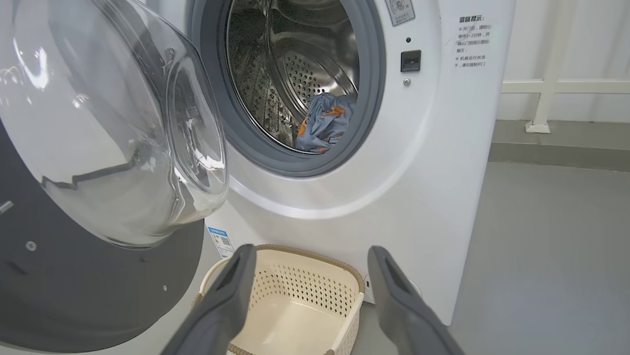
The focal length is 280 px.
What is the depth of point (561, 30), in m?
0.796
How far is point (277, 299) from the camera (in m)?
0.634
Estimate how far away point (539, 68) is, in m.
0.889
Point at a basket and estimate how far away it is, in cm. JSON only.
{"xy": [291, 344], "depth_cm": 54.1}
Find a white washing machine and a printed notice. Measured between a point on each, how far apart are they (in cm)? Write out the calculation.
White washing machine: at (407, 53), depth ≈ 30.9 cm
Printed notice: at (470, 53), depth ≈ 27.0 cm
Gap in the image plane ≈ 5.2 cm
Depth gap = 30.9 − 27.0 = 3.9 cm
Total distance = √(gap in the image plane² + depth gap²) = √(5.2² + 3.9²) = 6.5 cm
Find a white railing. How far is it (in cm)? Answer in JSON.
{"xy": [549, 85], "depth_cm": 88.4}
